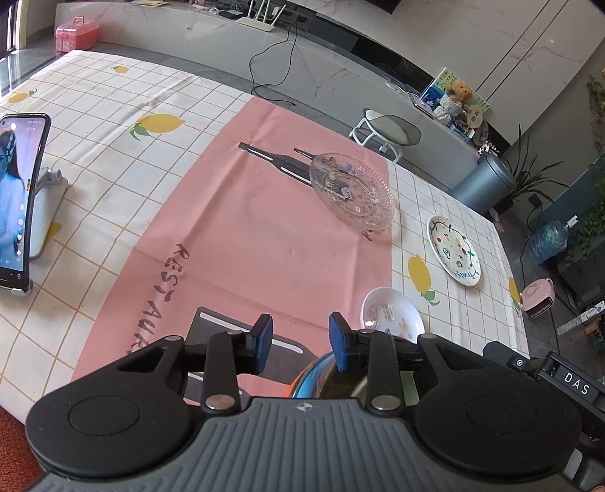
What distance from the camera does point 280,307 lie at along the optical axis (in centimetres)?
28.2

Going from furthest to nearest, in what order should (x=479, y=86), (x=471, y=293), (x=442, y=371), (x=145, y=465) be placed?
(x=479, y=86) → (x=471, y=293) → (x=442, y=371) → (x=145, y=465)

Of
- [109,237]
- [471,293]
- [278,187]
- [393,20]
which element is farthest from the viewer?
[393,20]

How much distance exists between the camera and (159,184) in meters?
0.30

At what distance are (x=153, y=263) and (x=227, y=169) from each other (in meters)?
0.17

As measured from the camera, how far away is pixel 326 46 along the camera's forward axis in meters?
1.26

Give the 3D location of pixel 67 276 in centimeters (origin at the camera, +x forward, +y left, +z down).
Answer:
(19.9, 22.3, 2.2)

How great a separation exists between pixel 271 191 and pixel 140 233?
175 millimetres

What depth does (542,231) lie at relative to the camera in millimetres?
1749

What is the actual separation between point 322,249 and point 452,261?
268 millimetres

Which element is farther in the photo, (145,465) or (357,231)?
(357,231)

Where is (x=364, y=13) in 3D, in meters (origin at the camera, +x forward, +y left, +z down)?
(1.092, -0.329, -1.290)

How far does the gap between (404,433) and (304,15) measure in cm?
173.9

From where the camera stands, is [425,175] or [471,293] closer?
[471,293]

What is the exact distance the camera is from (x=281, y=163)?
0.40 meters

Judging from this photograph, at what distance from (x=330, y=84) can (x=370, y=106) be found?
239 mm

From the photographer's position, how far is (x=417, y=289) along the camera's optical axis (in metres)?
0.38

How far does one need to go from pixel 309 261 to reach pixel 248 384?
0.16 meters

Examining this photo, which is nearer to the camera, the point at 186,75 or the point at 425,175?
the point at 186,75

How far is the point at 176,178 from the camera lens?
1.020 ft

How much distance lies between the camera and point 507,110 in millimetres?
1266

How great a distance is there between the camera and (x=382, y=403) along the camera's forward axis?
5.9 cm

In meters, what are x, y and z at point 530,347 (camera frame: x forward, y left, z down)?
(1.157, -1.294, 0.533)
